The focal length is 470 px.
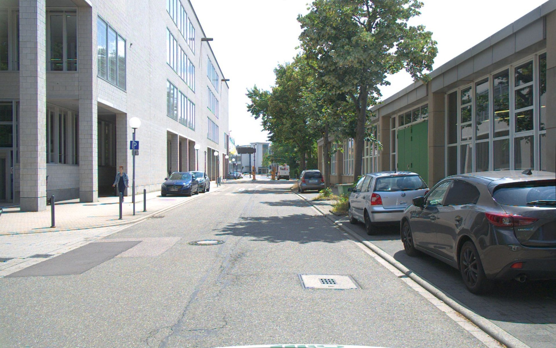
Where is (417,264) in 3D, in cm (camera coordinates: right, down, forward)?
(225, 147, 779)

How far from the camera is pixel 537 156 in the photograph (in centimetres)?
1156

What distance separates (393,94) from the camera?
22.5m

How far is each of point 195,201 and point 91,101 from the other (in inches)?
275

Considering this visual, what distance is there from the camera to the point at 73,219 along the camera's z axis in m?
15.2

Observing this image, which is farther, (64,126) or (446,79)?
(64,126)

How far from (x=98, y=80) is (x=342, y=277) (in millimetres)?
20016

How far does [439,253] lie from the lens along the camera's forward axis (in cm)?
724

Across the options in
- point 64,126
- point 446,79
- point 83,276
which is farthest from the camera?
point 64,126

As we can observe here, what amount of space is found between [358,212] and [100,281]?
21.2ft

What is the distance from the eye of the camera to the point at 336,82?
14.4 m

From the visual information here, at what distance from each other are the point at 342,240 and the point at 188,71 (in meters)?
42.6

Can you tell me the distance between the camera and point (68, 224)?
13.6 m

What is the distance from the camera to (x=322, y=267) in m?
7.67

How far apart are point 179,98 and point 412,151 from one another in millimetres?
28792

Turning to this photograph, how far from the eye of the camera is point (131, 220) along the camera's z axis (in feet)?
50.2

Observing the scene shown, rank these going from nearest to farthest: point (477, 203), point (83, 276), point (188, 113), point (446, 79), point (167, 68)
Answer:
1. point (477, 203)
2. point (83, 276)
3. point (446, 79)
4. point (167, 68)
5. point (188, 113)

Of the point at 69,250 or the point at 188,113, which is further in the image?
the point at 188,113

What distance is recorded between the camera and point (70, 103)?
23262 millimetres

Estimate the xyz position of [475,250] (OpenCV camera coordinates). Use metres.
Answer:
(2.44, 0.96, 5.91)

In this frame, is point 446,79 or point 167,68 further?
point 167,68

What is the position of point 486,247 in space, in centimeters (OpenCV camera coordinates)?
(243, 86, 557)

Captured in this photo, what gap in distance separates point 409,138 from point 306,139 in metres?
17.9
